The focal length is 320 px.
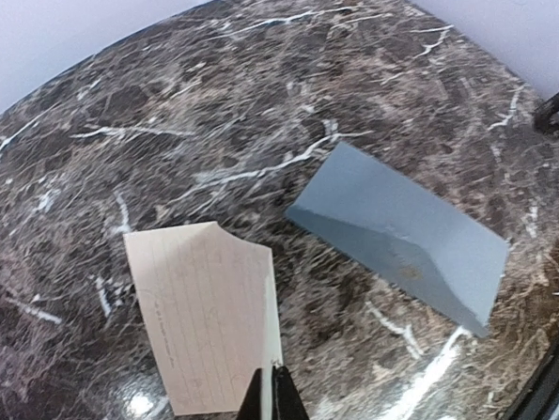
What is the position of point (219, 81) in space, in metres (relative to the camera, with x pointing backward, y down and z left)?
(-0.380, -0.162, 0.075)

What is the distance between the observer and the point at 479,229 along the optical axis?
0.957ft

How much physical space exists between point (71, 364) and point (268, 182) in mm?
256

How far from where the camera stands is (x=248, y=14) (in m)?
0.461

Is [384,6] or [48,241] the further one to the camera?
[384,6]

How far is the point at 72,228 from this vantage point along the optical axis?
0.285 metres

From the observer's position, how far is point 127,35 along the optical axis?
464 millimetres

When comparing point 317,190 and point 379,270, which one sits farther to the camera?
point 317,190

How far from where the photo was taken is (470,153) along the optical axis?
1.108ft

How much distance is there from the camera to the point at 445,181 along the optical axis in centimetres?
31.8

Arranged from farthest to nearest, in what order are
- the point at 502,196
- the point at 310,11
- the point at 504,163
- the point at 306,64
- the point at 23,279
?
the point at 310,11
the point at 306,64
the point at 504,163
the point at 502,196
the point at 23,279

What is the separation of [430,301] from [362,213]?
0.103 metres

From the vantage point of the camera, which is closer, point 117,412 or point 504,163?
point 117,412

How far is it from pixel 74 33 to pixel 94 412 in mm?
530

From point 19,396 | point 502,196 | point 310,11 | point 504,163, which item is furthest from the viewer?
point 310,11

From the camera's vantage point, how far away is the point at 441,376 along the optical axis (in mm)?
229

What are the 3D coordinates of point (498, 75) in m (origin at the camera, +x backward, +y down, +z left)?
(-0.417, -0.220, -0.365)

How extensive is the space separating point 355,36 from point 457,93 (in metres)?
0.175

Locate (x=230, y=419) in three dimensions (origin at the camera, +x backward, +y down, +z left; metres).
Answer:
(-0.214, 0.164, 0.037)

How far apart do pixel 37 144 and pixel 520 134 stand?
66.0 cm

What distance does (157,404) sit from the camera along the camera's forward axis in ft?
0.709

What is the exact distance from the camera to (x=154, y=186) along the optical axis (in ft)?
1.012

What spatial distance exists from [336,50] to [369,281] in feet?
1.059
